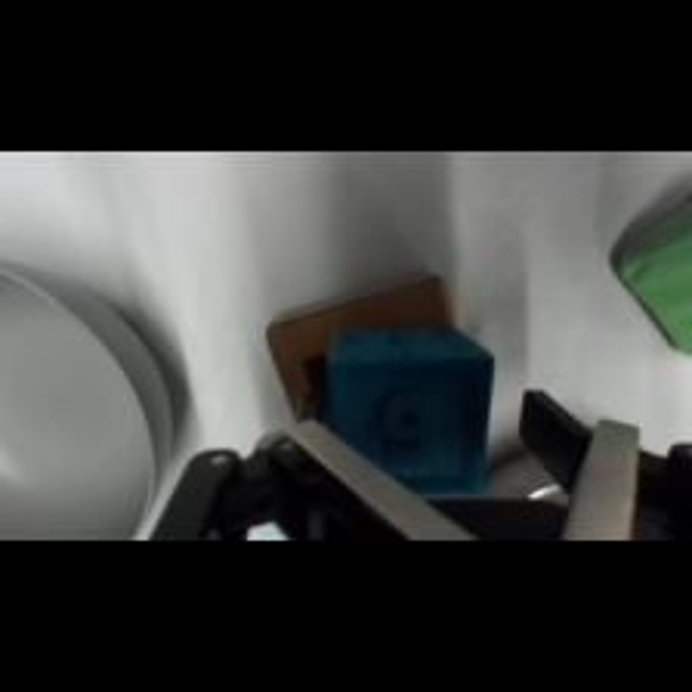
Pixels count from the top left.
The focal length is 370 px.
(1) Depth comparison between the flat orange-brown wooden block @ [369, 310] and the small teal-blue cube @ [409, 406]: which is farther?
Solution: The flat orange-brown wooden block, it's more distant.
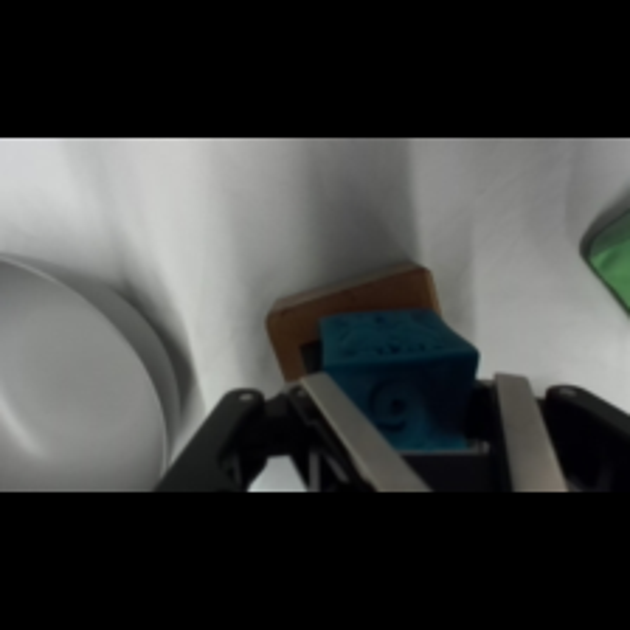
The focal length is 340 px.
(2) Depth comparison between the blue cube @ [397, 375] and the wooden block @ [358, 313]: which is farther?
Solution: The wooden block, it's more distant.
